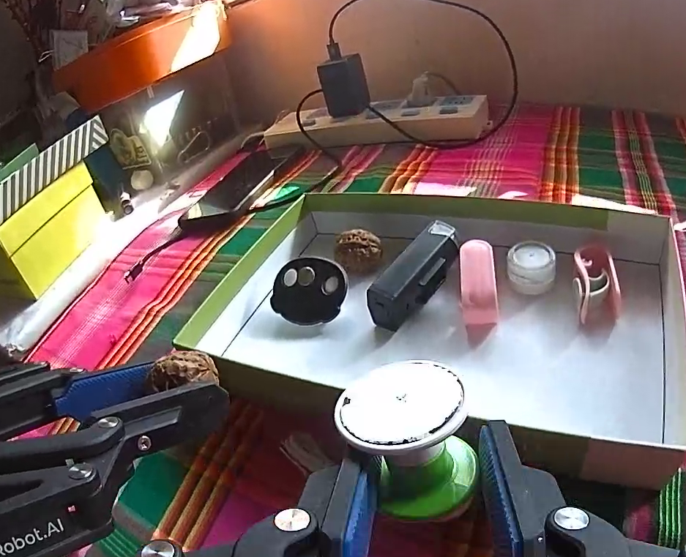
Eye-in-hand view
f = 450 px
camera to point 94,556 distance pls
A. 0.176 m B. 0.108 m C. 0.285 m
A.
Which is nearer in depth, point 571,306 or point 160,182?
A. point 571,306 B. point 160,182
A.
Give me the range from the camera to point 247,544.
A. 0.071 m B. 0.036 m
A.
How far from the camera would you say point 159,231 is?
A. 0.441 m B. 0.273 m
A.
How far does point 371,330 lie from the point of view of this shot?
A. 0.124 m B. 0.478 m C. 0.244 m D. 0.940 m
C.
